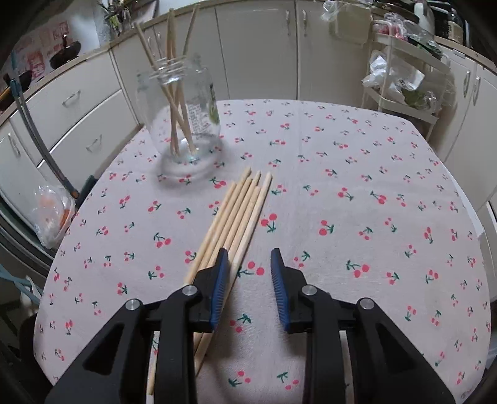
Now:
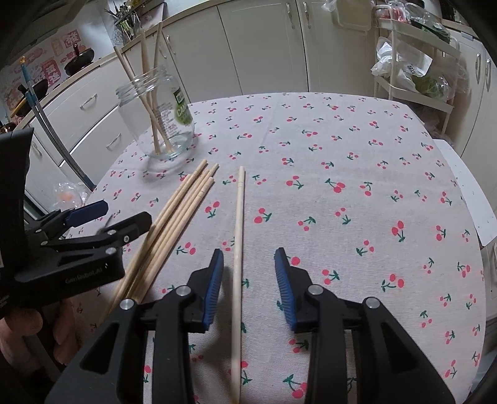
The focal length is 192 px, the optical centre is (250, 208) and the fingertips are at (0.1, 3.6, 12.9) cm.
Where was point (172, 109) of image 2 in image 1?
[207, 104]
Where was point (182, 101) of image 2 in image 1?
[214, 97]
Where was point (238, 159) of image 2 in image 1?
[279, 167]
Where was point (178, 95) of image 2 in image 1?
[212, 89]
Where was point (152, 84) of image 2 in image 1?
[179, 73]
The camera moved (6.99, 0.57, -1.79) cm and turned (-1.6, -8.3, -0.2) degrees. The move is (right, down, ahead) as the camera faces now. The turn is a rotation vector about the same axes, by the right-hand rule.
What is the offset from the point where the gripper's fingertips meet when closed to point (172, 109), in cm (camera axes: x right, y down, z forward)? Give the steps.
Match in image 1: (207, 104)
Lens distortion: too large to triangulate
Estimated depth ≈ 18.6 cm
Right of the camera ≈ -8.9 cm
Down from the camera ≈ -11.3 cm
Offset = (right, down, depth) − fingertips = (-8.9, -11.3, 18.6) − (0.1, 3.6, 12.9) = (-9.0, -14.9, 5.7) cm
If I closed now, would that point be between the fingertips? no
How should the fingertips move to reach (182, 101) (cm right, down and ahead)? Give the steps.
Match in image 1: (214, 97)
Lens distortion: too large to triangulate
Estimated depth ≈ 19.6 cm
Right of the camera ≈ -8.2 cm
Down from the camera ≈ -12.9 cm
Offset = (right, down, depth) − fingertips = (-8.2, -12.9, 19.6) − (0.1, 3.6, 12.9) = (-8.3, -16.5, 6.7) cm
If I closed now, would that point be between the fingertips? no
